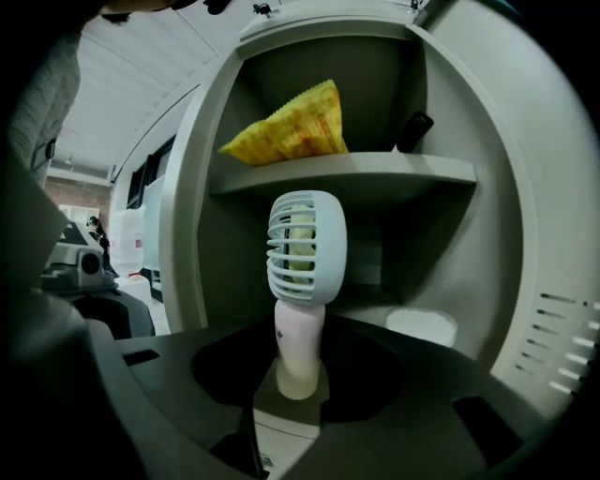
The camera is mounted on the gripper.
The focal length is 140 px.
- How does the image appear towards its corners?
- The corners of the image are dark, with heavy vignetting typical of a wide-angle lens.
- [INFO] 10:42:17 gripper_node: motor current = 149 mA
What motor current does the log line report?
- 149 mA
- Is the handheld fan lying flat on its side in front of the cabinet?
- No, the handheld fan is upright, with its head above its handle.
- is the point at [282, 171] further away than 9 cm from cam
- Yes.
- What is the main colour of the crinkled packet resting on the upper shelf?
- The packet is mainly yellow.
